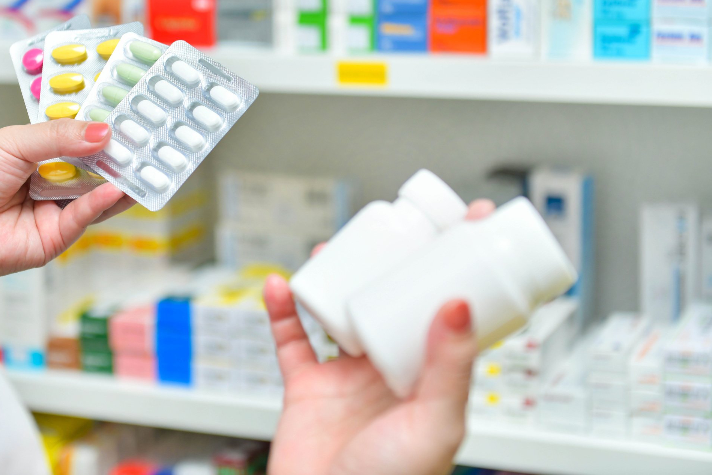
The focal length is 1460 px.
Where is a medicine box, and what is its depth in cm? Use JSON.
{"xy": [668, 258], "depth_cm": 124.2}
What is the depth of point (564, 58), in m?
1.114
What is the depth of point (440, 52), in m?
1.160
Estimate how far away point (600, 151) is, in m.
1.361
